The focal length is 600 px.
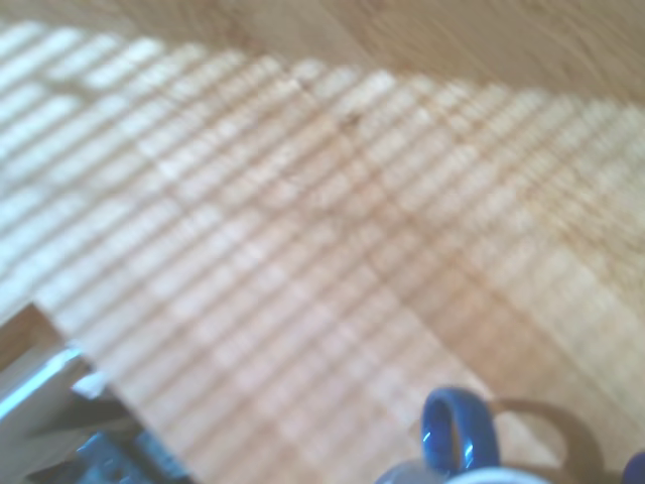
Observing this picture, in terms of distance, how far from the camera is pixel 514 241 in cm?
36.3

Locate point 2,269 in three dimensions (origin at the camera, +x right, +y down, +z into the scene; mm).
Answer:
(-174, 13, 323)

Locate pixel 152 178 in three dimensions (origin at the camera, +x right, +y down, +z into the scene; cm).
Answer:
(-10.1, -3.8, 34.4)

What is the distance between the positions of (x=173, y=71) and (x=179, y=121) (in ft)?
0.11

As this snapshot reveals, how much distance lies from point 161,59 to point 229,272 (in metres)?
0.14

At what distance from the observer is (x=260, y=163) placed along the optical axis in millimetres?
355

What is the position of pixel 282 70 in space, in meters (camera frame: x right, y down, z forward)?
(-0.030, -0.108, 0.373)

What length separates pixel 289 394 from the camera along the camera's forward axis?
32.6cm

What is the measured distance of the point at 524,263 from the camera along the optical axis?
36.0cm

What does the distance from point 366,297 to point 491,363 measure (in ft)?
0.26

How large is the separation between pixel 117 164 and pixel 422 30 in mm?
209

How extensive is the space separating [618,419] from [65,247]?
12.61 inches

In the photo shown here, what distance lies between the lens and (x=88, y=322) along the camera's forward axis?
12.68 inches

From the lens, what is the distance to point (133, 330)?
324 millimetres

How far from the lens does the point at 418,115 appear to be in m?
0.38

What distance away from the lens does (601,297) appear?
0.36 metres

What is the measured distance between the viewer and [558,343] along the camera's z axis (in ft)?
1.15

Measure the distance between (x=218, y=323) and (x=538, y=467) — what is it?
0.19m
